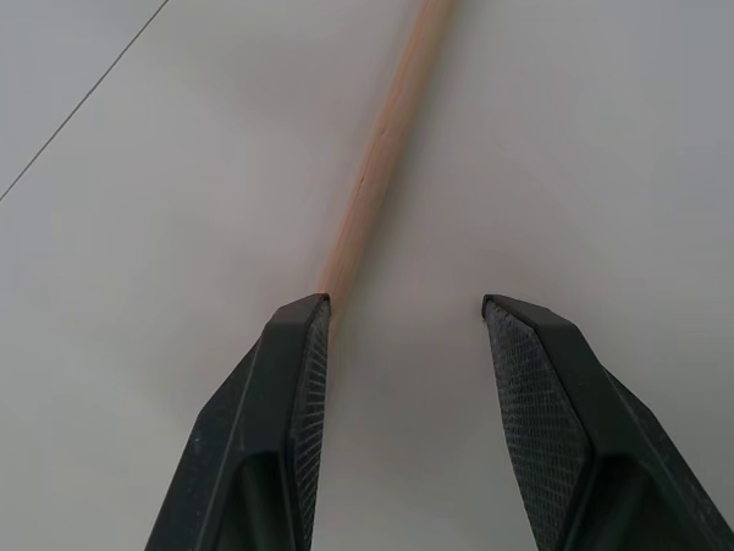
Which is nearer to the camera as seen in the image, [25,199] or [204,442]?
[204,442]

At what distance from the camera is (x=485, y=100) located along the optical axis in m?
0.107

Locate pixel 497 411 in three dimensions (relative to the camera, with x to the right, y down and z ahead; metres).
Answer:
(0.025, 0.026, 0.093)

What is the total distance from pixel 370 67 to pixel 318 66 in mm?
13

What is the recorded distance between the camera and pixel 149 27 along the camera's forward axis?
13.0 centimetres

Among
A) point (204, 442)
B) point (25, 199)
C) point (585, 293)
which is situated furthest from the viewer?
point (25, 199)

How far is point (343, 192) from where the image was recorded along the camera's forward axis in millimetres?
111

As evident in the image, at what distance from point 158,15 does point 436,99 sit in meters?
0.081

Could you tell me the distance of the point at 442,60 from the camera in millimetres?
110

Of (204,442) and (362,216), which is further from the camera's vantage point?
(362,216)

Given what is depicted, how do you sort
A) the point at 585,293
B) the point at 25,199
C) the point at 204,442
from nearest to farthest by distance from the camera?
the point at 204,442
the point at 585,293
the point at 25,199

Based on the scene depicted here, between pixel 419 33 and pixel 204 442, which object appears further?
pixel 419 33

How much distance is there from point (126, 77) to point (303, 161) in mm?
60

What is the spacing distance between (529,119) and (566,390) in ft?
0.210

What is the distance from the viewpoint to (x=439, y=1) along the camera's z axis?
109mm

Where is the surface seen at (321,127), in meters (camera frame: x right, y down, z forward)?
(-0.011, -0.035, 0.114)

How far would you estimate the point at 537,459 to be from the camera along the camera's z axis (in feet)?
0.241

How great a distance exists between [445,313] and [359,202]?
31 millimetres

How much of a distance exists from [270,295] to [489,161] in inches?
2.25

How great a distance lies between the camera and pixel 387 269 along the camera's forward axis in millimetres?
106

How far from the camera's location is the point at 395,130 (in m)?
0.108

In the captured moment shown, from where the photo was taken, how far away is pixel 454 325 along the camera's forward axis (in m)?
0.100

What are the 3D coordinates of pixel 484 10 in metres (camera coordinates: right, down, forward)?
(0.026, -0.060, 0.108)
